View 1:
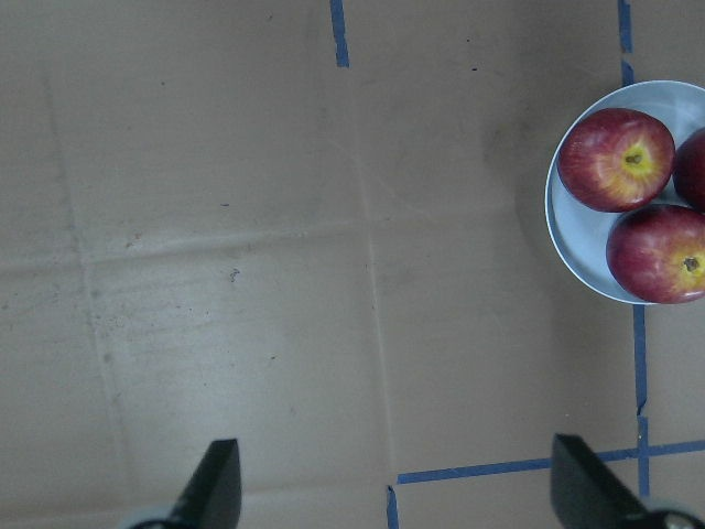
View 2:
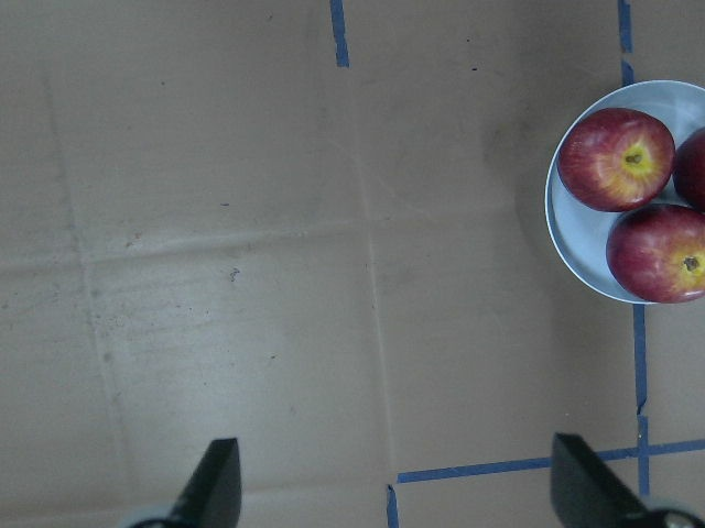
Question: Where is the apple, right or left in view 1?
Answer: right

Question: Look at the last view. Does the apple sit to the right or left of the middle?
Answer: right

